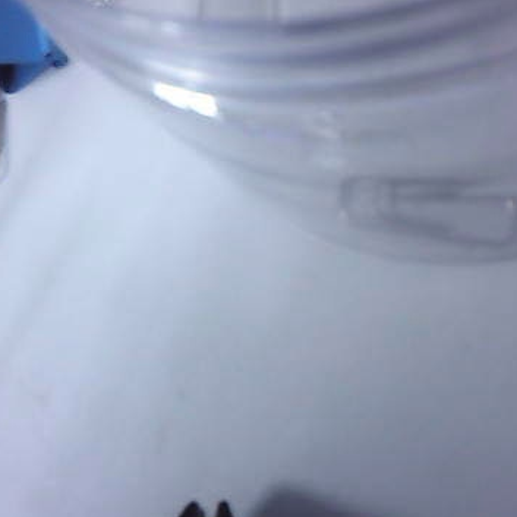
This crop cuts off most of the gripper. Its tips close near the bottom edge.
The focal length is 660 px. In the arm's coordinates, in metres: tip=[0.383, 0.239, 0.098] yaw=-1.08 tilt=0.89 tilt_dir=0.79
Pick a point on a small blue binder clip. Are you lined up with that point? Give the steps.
Small blue binder clip: pixel (18, 50)
Spot straight below the gripper: (248, 505)
Offset right in the image ≈ -0.049 m
Offset up in the image ≈ 0.085 m
Image right, in the arm's axes = (cos(yaw), sin(yaw)) = (cos(-1.08), sin(-1.08)) = (0.471, -0.882)
Image up, in the arm's axes = (-sin(yaw), cos(yaw)) = (0.882, 0.471)
Move = offset right × image right + offset up × image up = -0.049 × (0.471, -0.882) + 0.085 × (0.882, 0.471) = (0.052, 0.083) m
Target = tip + move = (0.383, 0.239) + (0.052, 0.083) = (0.435, 0.322) m
Distance to move = √(0.052² + 0.083²) = 0.098 m
Lined up (within 0.02 m)? 0.098 ≥ 0.02, so no
